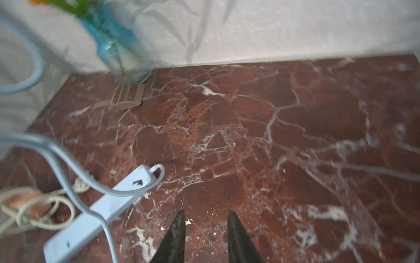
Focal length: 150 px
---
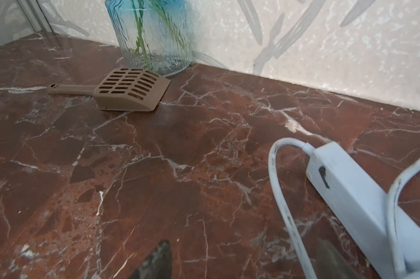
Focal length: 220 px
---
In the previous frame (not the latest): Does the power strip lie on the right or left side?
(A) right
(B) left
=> (B) left
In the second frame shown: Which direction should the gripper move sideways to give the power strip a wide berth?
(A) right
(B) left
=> (B) left
